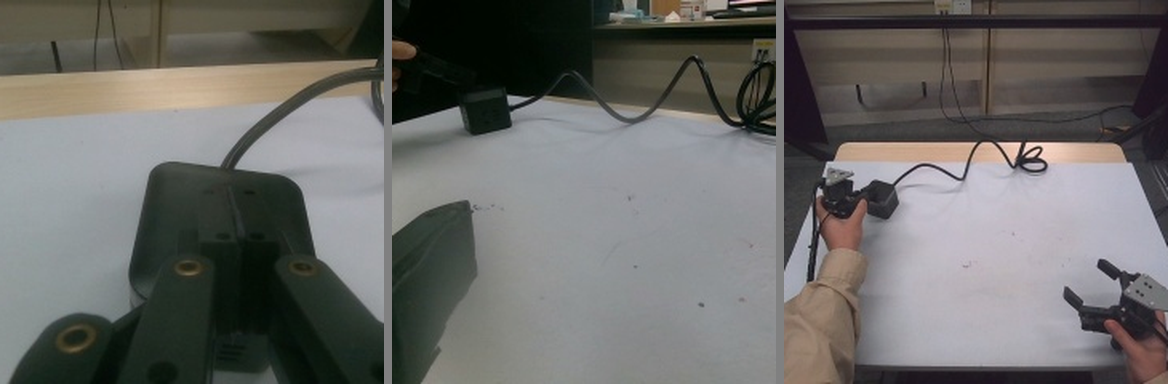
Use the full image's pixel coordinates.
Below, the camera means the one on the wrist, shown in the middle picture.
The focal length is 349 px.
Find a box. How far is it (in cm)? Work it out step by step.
Pixel: (485, 111)
Edge pixels: (461, 115), (508, 105)
Size in pixels = sqrt((508 - 461)**2 + (115 - 105)**2) = 48 px
True size ~ 6.4 cm
Distance from the camera = focal length * true size / size in pixels = 349 * 6.4 / 48 = 46.5 cm
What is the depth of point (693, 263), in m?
0.217
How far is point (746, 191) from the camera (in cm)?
29.3
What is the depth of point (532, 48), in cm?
115.0
